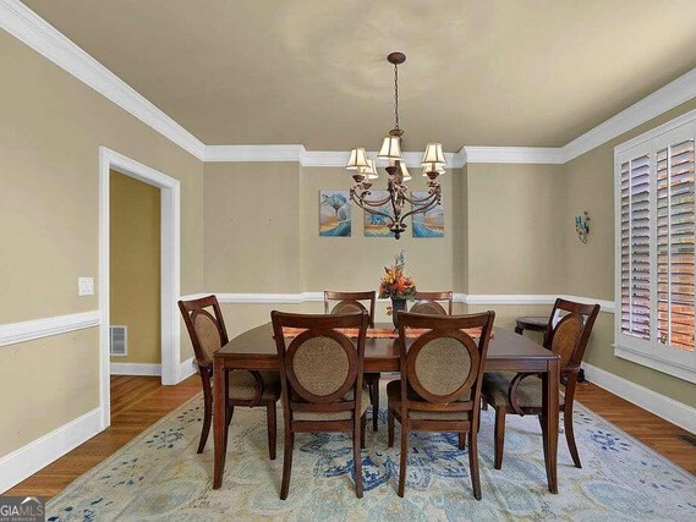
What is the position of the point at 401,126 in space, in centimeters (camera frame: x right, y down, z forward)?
(55, -135, 377)

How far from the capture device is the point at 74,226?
260 centimetres

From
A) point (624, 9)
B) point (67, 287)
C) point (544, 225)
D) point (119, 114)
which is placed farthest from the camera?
point (544, 225)

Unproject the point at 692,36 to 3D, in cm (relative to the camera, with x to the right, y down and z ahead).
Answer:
(212, -138, 225)

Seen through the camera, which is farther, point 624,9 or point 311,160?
point 311,160

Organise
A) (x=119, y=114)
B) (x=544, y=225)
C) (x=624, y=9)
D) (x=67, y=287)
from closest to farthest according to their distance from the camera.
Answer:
(x=624, y=9) → (x=67, y=287) → (x=119, y=114) → (x=544, y=225)

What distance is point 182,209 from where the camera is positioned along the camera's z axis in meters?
4.09

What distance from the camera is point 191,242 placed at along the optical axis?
429cm

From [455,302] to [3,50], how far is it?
4501 mm

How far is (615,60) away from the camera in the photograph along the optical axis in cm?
253

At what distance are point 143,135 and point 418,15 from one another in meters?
2.54

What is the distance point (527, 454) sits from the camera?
244cm

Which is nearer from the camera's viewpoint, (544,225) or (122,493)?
(122,493)

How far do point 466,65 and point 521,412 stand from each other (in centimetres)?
231

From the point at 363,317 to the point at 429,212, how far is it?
312 cm

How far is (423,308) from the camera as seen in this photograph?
125 inches

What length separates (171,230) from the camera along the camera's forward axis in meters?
3.92

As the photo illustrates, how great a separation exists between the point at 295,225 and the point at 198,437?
2.47 metres

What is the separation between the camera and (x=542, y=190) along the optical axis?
176 inches

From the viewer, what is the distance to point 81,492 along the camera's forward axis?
2083 millimetres

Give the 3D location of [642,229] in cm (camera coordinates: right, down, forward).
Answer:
(255, -28, 318)

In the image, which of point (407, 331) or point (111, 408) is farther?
point (111, 408)

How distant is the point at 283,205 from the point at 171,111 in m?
1.49
